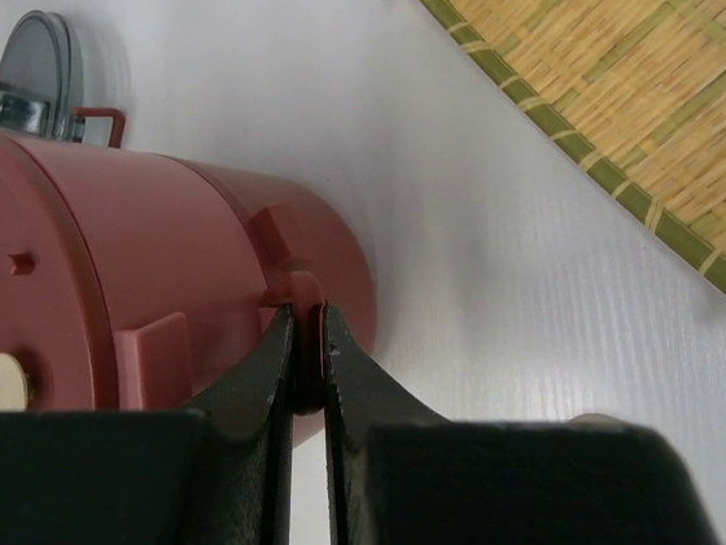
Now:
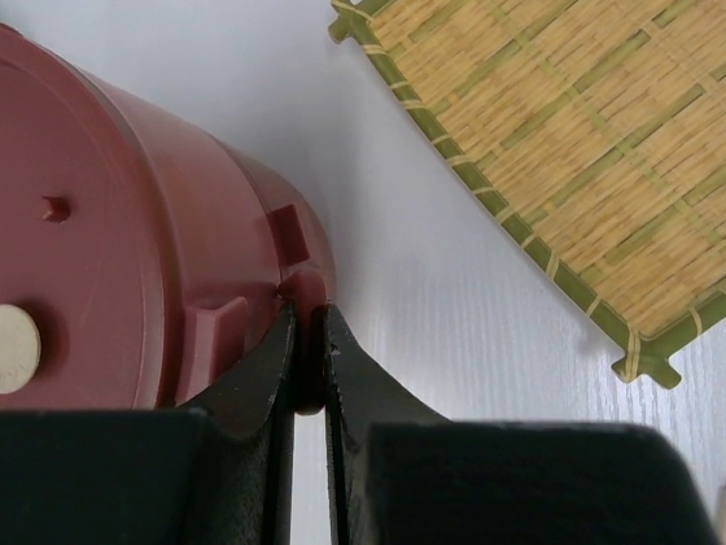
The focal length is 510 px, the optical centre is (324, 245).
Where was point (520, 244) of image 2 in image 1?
[611, 194]
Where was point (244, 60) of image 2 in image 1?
[303, 28]
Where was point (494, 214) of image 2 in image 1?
[578, 162]
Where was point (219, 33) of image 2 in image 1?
[278, 5]
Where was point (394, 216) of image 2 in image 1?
[465, 174]
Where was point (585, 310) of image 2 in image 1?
[697, 268]
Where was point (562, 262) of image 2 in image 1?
[666, 211]
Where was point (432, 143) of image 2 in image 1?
[500, 87]
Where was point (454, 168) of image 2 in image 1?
[527, 112]
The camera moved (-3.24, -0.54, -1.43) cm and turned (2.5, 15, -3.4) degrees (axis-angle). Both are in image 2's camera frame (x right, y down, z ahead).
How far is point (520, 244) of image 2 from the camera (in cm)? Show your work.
Match in image 1: (611, 194)
Lens distortion: small
Corrected for the turn = (611, 194) rotated by (-2.5, -15, 3.4) degrees = (456, 232)
Parallax in x = 456 - 520 = -64 px
Pixels from centre = 456 - 324 = 132 px
Depth = (focal length · move right - pixels from centre · move ahead) / parallax = (510 · (-3.24) - 132 · (-1.43)) / (-64) = (-1652.4 - (-188.76)) / (-64) = -1463.64 / (-64) = 22.9 cm
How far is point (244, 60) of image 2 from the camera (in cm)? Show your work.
Match in image 1: (303, 28)
Lens distortion: small
Corrected for the turn = (303, 28) rotated by (-2.5, -15, 3.4) degrees = (179, 40)
Parallax in x = 179 - 244 = -65 px
Pixels from centre = 179 - 324 = -145 px
Depth = (focal length · move right - pixels from centre · move ahead) / parallax = (510 · (-3.24) - (-145) · (-1.43)) / (-65) = (-1652.4 - 207.35) / (-65) = -1859.75 / (-65) = 28.6 cm
